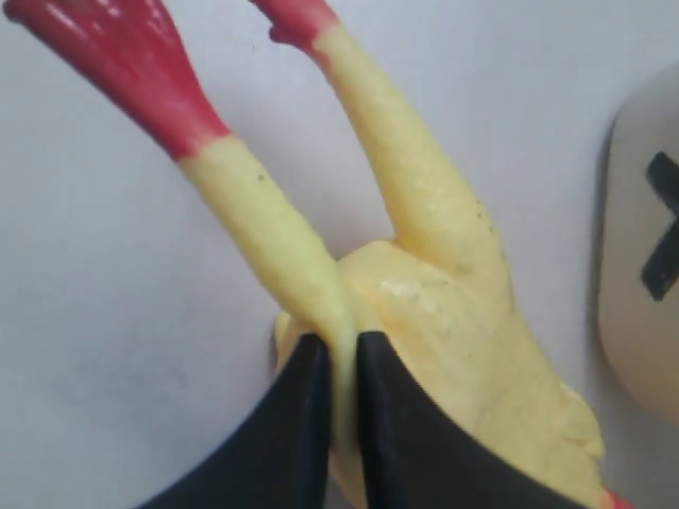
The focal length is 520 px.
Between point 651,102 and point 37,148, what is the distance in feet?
0.784

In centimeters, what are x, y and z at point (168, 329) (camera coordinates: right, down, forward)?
(-6.2, 3.5, 19.3)

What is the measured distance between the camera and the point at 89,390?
18.8 centimetres

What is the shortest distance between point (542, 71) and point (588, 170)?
48mm

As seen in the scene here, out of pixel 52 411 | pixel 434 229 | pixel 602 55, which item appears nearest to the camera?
pixel 434 229

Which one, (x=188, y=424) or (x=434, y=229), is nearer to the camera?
(x=434, y=229)

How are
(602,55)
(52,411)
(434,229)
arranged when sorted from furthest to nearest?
(602,55) > (52,411) > (434,229)

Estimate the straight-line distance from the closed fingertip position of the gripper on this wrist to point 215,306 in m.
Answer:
0.090

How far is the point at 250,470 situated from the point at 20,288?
0.154 metres

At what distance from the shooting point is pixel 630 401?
0.233 metres

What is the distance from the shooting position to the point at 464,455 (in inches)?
2.76

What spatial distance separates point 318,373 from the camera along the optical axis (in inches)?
3.83

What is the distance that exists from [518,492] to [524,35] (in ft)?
0.696

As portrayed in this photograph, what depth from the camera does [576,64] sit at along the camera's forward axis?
0.762 ft

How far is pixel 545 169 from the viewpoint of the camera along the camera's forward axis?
0.229m

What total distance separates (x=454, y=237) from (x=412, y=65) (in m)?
0.112

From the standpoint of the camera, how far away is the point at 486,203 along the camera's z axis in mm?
225

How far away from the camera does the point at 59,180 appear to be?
188 millimetres

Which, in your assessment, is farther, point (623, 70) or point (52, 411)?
point (623, 70)

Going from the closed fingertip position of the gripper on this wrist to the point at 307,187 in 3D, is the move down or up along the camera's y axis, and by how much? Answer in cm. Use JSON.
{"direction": "up", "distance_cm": 5.2}

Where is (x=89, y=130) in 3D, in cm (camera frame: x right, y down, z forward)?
(-9.0, -3.7, 19.0)

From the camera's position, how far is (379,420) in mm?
83

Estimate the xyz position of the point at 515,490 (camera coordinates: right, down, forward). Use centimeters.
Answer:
(2.0, 3.0, 6.1)

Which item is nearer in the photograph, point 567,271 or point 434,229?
point 434,229

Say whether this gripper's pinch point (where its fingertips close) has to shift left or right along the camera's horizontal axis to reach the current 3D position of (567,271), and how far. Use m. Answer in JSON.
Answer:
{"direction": "right", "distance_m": 0.098}

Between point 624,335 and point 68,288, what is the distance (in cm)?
21.3

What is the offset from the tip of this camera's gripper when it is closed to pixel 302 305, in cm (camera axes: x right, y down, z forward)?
(-0.9, -1.9, -1.3)
